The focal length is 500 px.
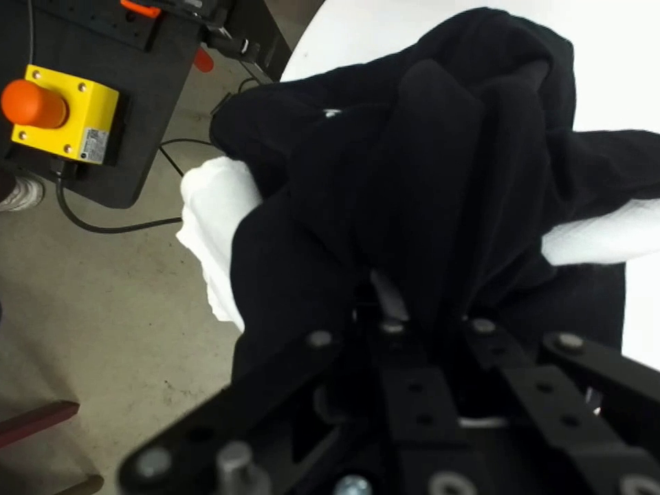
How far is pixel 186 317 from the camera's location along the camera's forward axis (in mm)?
1475

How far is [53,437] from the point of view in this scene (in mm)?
1553

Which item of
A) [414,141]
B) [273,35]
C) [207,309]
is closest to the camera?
[414,141]

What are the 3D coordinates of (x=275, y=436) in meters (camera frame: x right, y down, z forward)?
(-0.011, 0.036, 0.097)

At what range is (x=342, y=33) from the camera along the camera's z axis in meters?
0.62

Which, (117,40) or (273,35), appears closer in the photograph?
(117,40)

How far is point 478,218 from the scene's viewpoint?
0.15 metres

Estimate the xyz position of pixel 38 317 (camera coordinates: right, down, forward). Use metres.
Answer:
(-0.903, 0.216, 1.530)

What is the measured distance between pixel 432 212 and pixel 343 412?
0.07 meters

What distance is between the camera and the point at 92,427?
1535 millimetres

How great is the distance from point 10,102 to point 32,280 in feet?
4.30

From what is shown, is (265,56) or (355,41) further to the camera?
(265,56)

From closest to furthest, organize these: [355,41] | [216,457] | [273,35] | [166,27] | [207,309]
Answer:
1. [216,457]
2. [166,27]
3. [355,41]
4. [273,35]
5. [207,309]

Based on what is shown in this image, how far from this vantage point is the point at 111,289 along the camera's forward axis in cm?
149.9

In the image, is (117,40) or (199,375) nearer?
(117,40)

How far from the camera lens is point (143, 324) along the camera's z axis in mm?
1493

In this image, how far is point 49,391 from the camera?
1.54 metres

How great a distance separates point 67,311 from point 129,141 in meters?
1.21

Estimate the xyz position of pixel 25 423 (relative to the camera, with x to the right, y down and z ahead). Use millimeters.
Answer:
(-812, 472, 1319)

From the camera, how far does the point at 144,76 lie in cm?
50.2

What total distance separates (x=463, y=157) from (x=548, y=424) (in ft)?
0.29

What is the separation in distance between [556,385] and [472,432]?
20 mm

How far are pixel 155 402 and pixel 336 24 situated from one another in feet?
4.16
